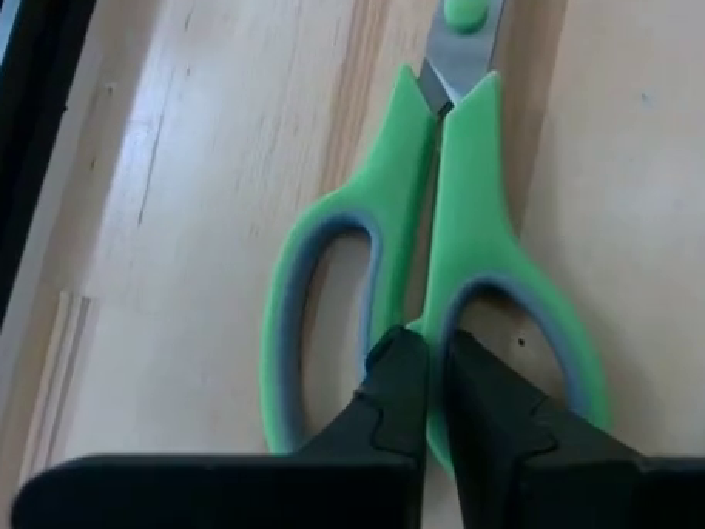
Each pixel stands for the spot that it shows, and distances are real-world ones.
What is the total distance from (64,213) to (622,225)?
0.136 meters

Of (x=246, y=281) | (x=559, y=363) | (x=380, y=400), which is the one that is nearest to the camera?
(x=380, y=400)

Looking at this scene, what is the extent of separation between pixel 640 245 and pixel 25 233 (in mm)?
150

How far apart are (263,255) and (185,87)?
0.158 ft

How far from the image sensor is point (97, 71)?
13.9 cm

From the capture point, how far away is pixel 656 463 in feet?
0.109

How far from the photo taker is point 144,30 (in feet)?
0.443

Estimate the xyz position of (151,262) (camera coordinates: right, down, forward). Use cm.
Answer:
(-4.9, 0.0, 12.8)

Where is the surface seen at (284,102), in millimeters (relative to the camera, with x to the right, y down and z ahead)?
(-16, -38, 121)

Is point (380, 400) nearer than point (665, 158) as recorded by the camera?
Yes

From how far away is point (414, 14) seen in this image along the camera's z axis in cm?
11.3

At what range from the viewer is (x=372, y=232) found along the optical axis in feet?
0.345

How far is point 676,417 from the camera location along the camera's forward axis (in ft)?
0.288

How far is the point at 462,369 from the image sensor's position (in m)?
0.083

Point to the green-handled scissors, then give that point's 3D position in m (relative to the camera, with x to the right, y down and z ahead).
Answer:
[440,253], at (0.018, -0.002, 0.099)

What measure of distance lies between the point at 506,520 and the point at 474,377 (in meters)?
0.023

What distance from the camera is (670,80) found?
94mm
